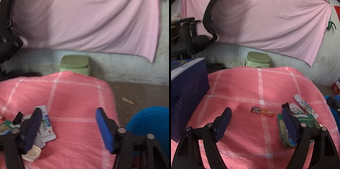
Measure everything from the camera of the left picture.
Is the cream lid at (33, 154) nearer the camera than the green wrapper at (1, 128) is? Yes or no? yes
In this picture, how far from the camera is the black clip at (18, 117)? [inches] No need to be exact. Estimated at 6 inches.
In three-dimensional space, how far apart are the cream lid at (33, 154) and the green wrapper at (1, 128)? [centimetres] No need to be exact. My estimate is 9 centimetres.
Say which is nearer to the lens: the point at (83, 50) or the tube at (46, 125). The tube at (46, 125) is nearer the lens.
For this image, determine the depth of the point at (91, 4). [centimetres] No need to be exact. It's 66 centimetres away.
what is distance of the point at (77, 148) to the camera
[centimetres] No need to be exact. 13 centimetres.
